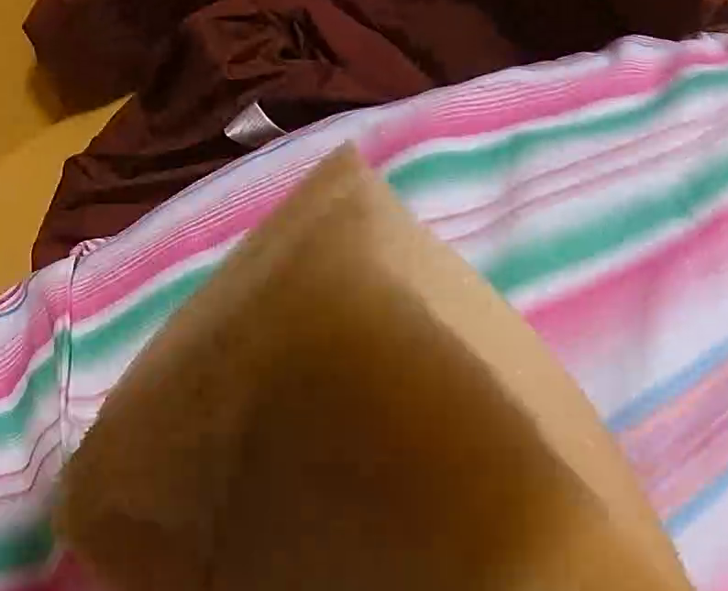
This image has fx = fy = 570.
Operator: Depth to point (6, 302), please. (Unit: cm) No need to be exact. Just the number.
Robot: 20
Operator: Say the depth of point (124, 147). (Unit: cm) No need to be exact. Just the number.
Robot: 39
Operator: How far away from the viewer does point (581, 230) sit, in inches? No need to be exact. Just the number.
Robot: 7
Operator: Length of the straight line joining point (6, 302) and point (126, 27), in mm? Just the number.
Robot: 369
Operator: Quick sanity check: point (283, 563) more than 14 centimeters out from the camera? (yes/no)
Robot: No.
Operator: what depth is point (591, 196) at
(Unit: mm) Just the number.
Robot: 178
